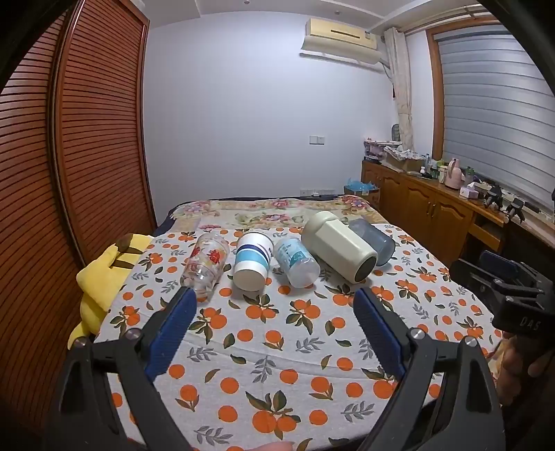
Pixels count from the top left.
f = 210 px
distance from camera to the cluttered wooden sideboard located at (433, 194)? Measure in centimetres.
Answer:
I'd estimate 128.2 cm.
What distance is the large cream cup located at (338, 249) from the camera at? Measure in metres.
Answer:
Roughly 0.344 m.
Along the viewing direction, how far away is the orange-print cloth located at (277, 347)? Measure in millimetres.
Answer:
About 240 mm from the camera.
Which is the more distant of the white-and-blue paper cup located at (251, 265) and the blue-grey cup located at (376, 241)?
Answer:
The more distant is the blue-grey cup.
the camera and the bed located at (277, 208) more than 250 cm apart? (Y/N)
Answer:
N
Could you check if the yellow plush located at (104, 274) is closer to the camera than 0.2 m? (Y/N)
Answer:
N
